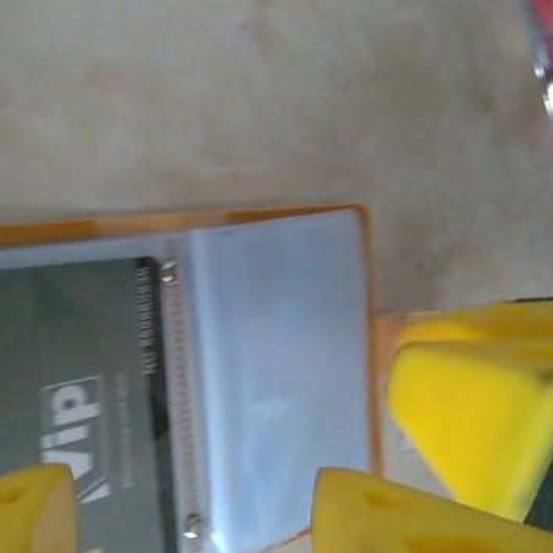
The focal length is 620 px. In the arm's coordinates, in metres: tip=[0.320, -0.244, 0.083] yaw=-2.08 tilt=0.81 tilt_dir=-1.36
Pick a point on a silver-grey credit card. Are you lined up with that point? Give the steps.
Silver-grey credit card: at (60, 349)
Going straight down, the gripper lands at: (37, 431)
Offset right in the image ≈ 0.005 m
Offset up in the image ≈ 0.019 m
Image right, in the arm's axes = (cos(yaw), sin(yaw)) = (cos(-2.08), sin(-2.08)) = (-0.487, -0.873)
Image up, in the arm's axes = (-sin(yaw), cos(yaw)) = (0.873, -0.487)
Move = offset right × image right + offset up × image up = 0.005 × (-0.487, -0.873) + 0.019 × (0.873, -0.487) = (0.014, -0.014) m
New position = tip + move = (0.320, -0.244) + (0.014, -0.014) = (0.334, -0.258) m
Distance to move = √(0.014² + (-0.014)²) = 0.01980 m
Lined up (within 0.02 m)? 0.01980 < 0.02, so yes
